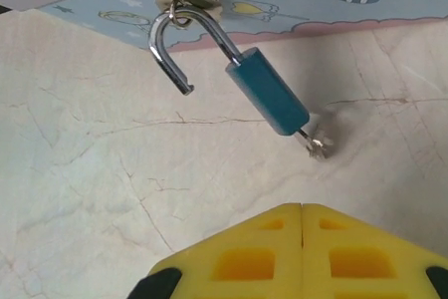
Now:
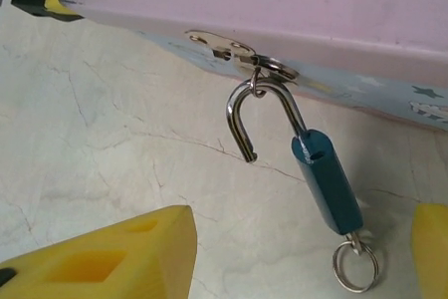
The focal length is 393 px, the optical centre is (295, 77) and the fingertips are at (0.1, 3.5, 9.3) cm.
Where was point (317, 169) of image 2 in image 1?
[247, 72]
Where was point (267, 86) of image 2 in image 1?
[187, 11]
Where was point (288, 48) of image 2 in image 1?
out of view
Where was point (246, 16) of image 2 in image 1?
out of view
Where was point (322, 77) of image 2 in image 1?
out of view
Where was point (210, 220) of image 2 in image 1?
[182, 191]
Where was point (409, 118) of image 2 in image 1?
[341, 18]
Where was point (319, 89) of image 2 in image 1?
[248, 14]
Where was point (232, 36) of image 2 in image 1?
out of view
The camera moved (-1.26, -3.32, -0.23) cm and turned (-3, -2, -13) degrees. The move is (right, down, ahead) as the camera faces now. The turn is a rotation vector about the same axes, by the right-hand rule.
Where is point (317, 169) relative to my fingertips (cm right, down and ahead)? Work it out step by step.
In image 1: (247, 72)
Lens distortion: small
Corrected for the turn = (247, 72) rotated by (3, 2, 13) degrees = (265, 42)
Shift in y = 42 - 169 = -127 px
Pixels from centre = 42 - 77 = -35 px
Depth = (focal length · move down - pixels from centre · move ahead) / shift = (393 · (-3.32) - (-35) · (-0.23)) / (-127) = (-1304.76 - 8.05) / (-127) = -1312.81 / (-127) = 10.3 cm
Right of the camera = (x - centre x) · depth / focal length = (317 - 295) · 10.3 / 393 = 0.6 cm
Down from the camera = (y - centre y) · depth / focal length = (169 - 77) · 10.3 / 393 = 2.4 cm
Offset = (right, down, depth) - fingertips = (0.6, 2.4, 10.3) - (0.1, 3.5, 9.3) = (0.5, -1.1, 1.0) cm
Would closing now pinch that exact spot? maybe
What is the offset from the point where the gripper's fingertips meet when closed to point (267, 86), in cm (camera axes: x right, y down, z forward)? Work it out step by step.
In image 1: (187, 11)
Lens distortion: small
Corrected for the turn = (187, 11) rotated by (3, 2, 13) degrees = (220, -31)
Shift in y = -31 - 86 = -117 px
Pixels from centre = -31 - 77 = -108 px
Depth = (focal length · move down - pixels from centre · move ahead) / shift = (393 · (-3.32) - (-108) · (-0.23)) / (-117) = (-1304.76 - 24.84) / (-117) = -1329.6 / (-117) = 11.4 cm
Right of the camera = (x - centre x) · depth / focal length = (267 - 295) · 11.4 / 393 = -0.8 cm
Down from the camera = (y - centre y) · depth / focal length = (86 - 77) · 11.4 / 393 = 0.3 cm
Offset = (right, down, depth) - fingertips = (-0.8, 0.3, 11.4) - (0.1, 3.5, 9.3) = (-0.9, -3.2, 2.1) cm
Would closing now pinch that exact spot? no
